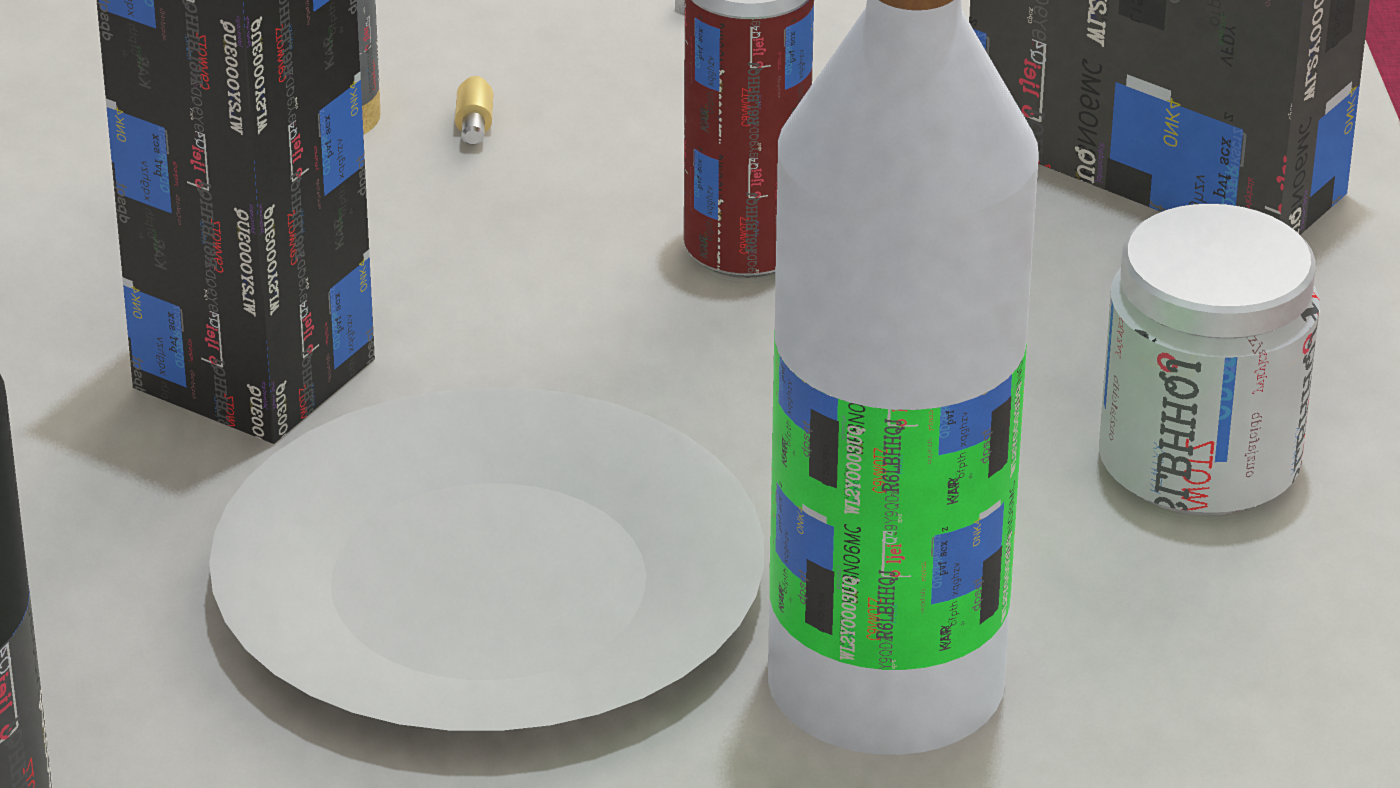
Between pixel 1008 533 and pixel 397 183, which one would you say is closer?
pixel 1008 533

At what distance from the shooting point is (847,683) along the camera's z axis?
4.837 feet

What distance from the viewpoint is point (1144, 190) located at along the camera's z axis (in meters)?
1.777

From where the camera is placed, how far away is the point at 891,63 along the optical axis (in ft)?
4.419

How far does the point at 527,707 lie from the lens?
58.59 inches

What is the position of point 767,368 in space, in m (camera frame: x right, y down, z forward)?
(0.028, -0.010, 1.683)

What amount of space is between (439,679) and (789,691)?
13.0 cm

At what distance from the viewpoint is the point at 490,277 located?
1.735 metres

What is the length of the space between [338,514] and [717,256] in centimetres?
22.7

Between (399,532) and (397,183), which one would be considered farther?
(397,183)

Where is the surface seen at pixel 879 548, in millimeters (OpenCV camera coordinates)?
(63, 54, 1435)

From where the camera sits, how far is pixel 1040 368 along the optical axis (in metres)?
1.684

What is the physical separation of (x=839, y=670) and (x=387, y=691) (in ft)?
0.545

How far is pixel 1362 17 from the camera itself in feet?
5.684

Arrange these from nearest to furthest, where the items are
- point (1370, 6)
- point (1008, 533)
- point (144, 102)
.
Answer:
point (1008, 533)
point (144, 102)
point (1370, 6)

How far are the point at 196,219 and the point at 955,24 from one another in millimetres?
375

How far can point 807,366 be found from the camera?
4.615 feet
